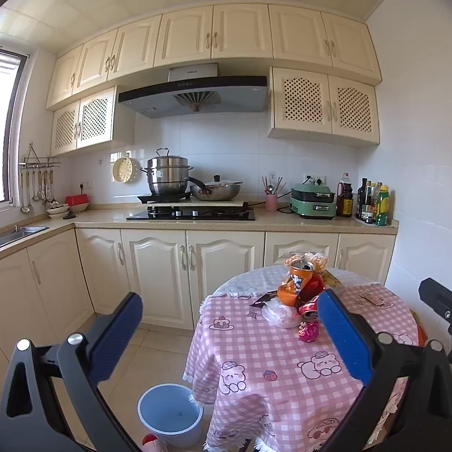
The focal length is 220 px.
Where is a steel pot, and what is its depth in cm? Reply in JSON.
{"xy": [218, 190], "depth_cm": 119.7}
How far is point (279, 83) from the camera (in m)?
1.07
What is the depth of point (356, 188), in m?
1.47
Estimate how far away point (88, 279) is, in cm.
124.1
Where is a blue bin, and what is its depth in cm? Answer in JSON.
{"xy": [174, 413], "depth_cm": 67.3}
